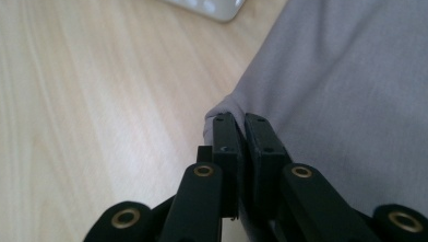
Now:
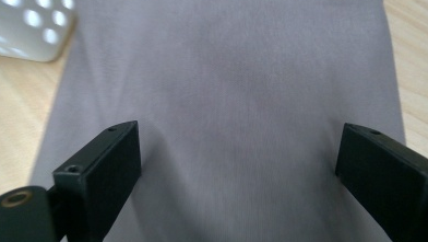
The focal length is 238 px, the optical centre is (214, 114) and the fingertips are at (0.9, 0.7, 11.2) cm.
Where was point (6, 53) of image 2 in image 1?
[194, 5]
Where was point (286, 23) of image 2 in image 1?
out of view
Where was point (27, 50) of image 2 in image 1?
[219, 5]
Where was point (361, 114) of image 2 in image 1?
out of view
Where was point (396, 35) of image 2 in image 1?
out of view
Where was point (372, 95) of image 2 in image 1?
out of view
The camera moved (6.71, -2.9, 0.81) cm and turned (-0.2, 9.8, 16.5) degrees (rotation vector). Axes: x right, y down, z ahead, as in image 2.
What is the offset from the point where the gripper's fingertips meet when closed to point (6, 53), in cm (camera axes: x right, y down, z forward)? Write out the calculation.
Same point in image 1: (194, 5)
Lens distortion: small
With the camera's turn undone = (194, 5) rotated by (0.2, -9.8, -16.5) degrees = (120, 16)
Shift in x = 120 - 6 = 114 px
Pixels from centre = 120 - 214 = -94 px
Depth = (focal length * move right - pixels from centre * move ahead) / shift = (238 * 6.71 - (-94) * 0.81) / 114 = (1596.98 - (-76.14)) / 114 = 1673.12 / 114 = 14.7 cm
Right of the camera ~ -13.0 cm
Down from the camera ~ -3.8 cm
Offset = (right, down, depth) - fingertips = (-13.0, -3.8, 14.7) - (0.9, 0.7, 11.2) = (-13.9, -4.5, 3.5) cm
Is that point where the fingertips would close? no
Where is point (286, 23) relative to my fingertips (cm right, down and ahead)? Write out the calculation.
Same point in image 1: out of view, so can't triangulate
Depth ~ 16.0 cm
Right of the camera = (x - centre x) * depth / focal length = (286 - 214) * 16.0 / 238 = 4.8 cm
Down from the camera = (y - centre y) * depth / focal length = (23 - 114) * 16.0 / 238 = -6.1 cm
Offset = (right, down, depth) - fingertips = (4.8, -6.1, 16.0) - (0.9, 0.7, 11.2) = (3.9, -6.8, 4.8) cm
Is that point where the fingertips would close? no
